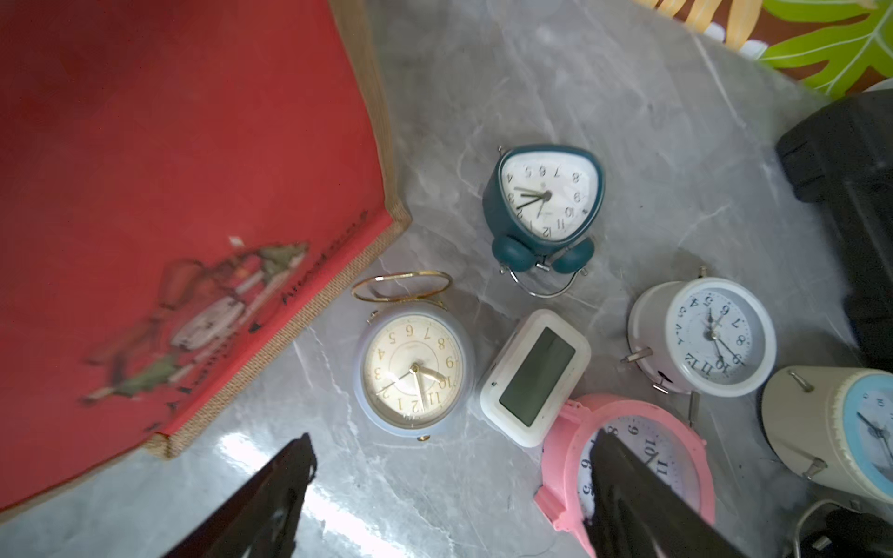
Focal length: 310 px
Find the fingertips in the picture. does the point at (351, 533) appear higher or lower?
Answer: lower
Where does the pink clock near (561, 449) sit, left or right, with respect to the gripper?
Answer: right
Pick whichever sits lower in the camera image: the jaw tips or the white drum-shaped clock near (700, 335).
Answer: the jaw tips
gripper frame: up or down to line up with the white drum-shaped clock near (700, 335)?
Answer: down
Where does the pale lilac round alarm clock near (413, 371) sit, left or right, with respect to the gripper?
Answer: left
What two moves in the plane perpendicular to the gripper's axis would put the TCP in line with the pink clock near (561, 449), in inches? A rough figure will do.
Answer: 3 in to the right; 4 in down
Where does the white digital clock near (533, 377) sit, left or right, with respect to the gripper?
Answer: right
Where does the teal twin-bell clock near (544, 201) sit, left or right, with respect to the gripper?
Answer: right
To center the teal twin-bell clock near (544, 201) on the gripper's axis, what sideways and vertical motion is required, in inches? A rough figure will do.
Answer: 3 in to the right; 1 in up
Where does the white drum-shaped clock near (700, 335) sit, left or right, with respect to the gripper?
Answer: right
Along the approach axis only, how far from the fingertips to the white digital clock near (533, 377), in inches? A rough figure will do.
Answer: 5 in
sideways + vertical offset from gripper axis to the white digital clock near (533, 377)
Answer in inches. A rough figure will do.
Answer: 3 in to the right; 3 in down
